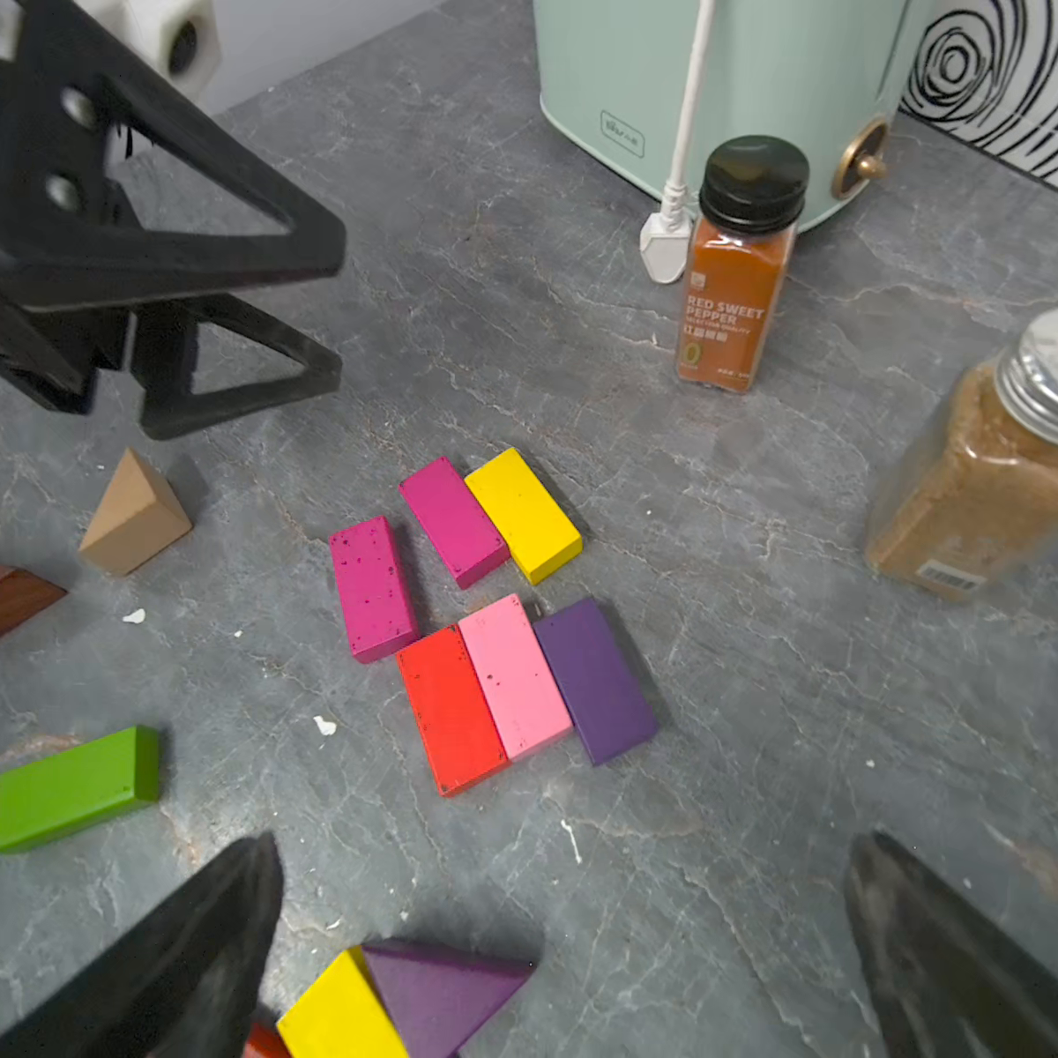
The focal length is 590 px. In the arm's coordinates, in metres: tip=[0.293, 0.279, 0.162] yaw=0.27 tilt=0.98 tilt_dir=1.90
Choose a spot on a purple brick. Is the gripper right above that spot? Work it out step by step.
Purple brick: pixel (608, 707)
Where the gripper would land: (602, 876)
Error right in the picture ≈ 0.004 m
Error up in the picture ≈ 0.056 m
Picture right, in the arm's axes = (cos(yaw), sin(yaw)) = (cos(0.27), sin(0.27)) = (0.964, 0.267)
Picture up, in the arm's axes = (-sin(yaw), cos(yaw)) = (-0.267, 0.964)
Move = error right × picture right + error up × picture up = 0.004 × (0.964, 0.267) + 0.056 × (-0.267, 0.964) = (-0.011, 0.055) m
New position = tip + move = (0.293, 0.279) + (-0.011, 0.055) = (0.282, 0.334) m
Length of the move = √((-0.011)² + 0.055²) = 0.056 m
Lined up (within 0.02 m)? 0.056 ≥ 0.02, so no
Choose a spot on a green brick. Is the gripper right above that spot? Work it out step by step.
Green brick: pixel (49, 799)
Where the gripper would land: (602, 876)
Error right in the picture ≈ -0.225 m
Error up in the picture ≈ 0.023 m
Picture right, in the arm's axes = (cos(yaw), sin(yaw)) = (cos(0.27), sin(0.27)) = (0.964, 0.267)
Picture up, in the arm's axes = (-sin(yaw), cos(yaw)) = (-0.267, 0.964)
Move = error right × picture right + error up × picture up = -0.225 × (0.964, 0.267) + 0.023 × (-0.267, 0.964) = (-0.223, -0.038) m
New position = tip + move = (0.293, 0.279) + (-0.223, -0.038) = (0.070, 0.241) m
Length of the move = √((-0.223)² + (-0.038)²) = 0.226 m
Lined up (within 0.02 m)? 0.226 ≥ 0.02, so no
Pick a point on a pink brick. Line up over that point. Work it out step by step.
Pink brick: pixel (379, 614)
Where the gripper would land: (602, 876)
Error right in the picture ≈ -0.098 m
Error up in the picture ≈ 0.095 m
Picture right, in the arm's axes = (cos(yaw), sin(yaw)) = (cos(0.27), sin(0.27)) = (0.964, 0.267)
Picture up, in the arm's axes = (-sin(yaw), cos(yaw)) = (-0.267, 0.964)
Move = error right × picture right + error up × picture up = -0.098 × (0.964, 0.267) + 0.095 × (-0.267, 0.964) = (-0.120, 0.065) m
New position = tip + move = (0.293, 0.279) + (-0.120, 0.065) = (0.173, 0.344) m
Length of the move = √((-0.120)² + 0.065²) = 0.136 m
Already lined up (within 0.02 m)? 0.136 ≥ 0.02, so no
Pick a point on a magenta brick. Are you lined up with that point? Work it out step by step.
Magenta brick: pixel (437, 494)
Where the gripper would land: (602, 876)
Error right in the picture ≈ -0.078 m
Error up in the picture ≈ 0.153 m
Picture right, in the arm's axes = (cos(yaw), sin(yaw)) = (cos(0.27), sin(0.27)) = (0.964, 0.267)
Picture up, in the arm's axes = (-sin(yaw), cos(yaw)) = (-0.267, 0.964)
Move = error right × picture right + error up × picture up = -0.078 × (0.964, 0.267) + 0.153 × (-0.267, 0.964) = (-0.116, 0.127) m
New position = tip + move = (0.293, 0.279) + (-0.116, 0.127) = (0.177, 0.406) m
Length of the move = √((-0.116)² + 0.127²) = 0.172 m
Lined up (within 0.02 m)? 0.172 ≥ 0.02, so no
